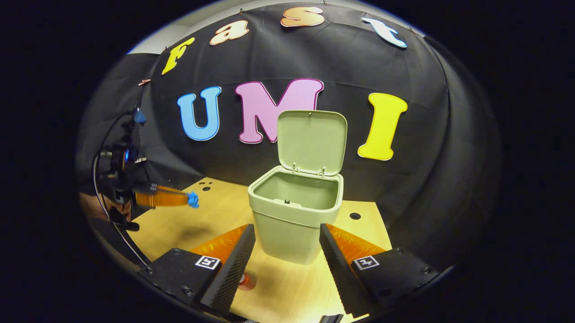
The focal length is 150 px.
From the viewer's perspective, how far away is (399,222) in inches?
23.28

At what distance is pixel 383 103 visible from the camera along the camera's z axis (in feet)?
1.23

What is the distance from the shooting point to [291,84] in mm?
439

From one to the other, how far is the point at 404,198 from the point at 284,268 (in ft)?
2.21

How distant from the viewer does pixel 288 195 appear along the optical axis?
49.7 cm

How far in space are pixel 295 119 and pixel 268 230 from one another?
32.6 centimetres

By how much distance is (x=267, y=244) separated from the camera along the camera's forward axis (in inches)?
13.91

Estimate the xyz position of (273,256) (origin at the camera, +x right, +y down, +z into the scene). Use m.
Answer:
(-0.047, 0.331, 0.385)

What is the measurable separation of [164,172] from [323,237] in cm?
111.4

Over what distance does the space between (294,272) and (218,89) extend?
0.83 m

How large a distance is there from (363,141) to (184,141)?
0.91 m

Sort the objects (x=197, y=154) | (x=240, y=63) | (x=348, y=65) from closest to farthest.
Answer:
(x=348, y=65), (x=240, y=63), (x=197, y=154)

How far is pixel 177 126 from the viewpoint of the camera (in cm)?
62.7

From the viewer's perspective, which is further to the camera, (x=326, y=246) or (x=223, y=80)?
(x=223, y=80)

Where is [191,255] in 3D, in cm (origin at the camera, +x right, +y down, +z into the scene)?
(-6.5, 6.8, 6.2)

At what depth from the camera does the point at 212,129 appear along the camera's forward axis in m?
0.60

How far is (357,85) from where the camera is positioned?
1.245ft

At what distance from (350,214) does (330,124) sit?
19.26 inches

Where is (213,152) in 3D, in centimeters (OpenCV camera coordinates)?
(-39.0, -8.6, 68.8)

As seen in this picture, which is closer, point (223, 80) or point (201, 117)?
point (223, 80)

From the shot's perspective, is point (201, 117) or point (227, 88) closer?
point (227, 88)

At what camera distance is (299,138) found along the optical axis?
391 millimetres

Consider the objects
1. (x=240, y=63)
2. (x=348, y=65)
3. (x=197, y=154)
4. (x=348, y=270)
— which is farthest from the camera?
(x=197, y=154)
